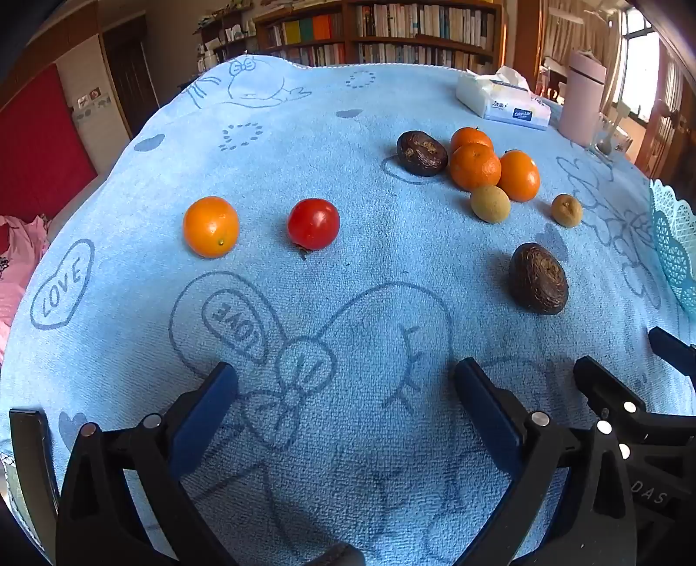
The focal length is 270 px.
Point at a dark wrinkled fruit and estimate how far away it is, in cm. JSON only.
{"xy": [421, 154], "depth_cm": 17.6}
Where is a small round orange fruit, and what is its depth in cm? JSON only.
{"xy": [211, 223], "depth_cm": 13.6}
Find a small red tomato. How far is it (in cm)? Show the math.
Pixel: (312, 220)
Endpoints: (290, 212), (336, 234)
Span in the image = sqrt((336 - 290)^2 + (234 - 212)^2) = 51 px
True span ≈ 2.7 cm
Depth = focal length * true span / span in the image = 270 * 2.7 / 51 = 14.3 cm
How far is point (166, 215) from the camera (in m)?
0.168
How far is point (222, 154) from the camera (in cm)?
21.8
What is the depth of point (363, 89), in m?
0.323
